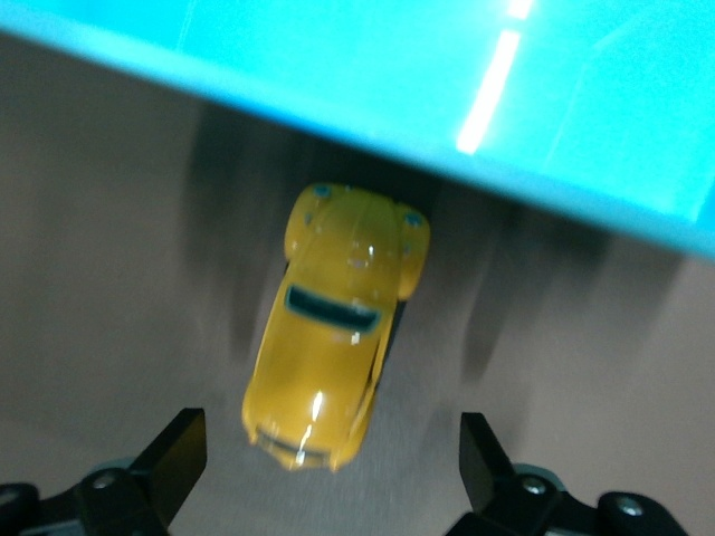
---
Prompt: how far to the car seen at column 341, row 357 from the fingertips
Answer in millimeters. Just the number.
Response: 43

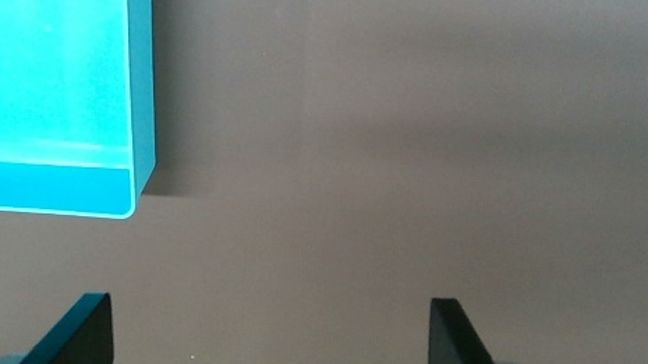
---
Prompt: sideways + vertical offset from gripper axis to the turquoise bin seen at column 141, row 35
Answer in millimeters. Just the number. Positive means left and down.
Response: (+148, -116)

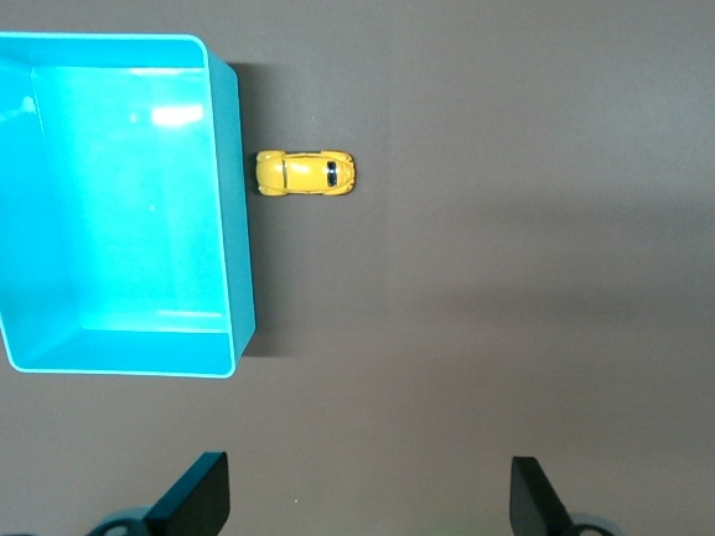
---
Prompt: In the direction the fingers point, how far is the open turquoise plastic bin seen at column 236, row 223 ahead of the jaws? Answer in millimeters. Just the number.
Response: 352

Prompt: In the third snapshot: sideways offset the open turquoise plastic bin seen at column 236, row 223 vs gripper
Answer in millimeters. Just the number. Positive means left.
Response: +162

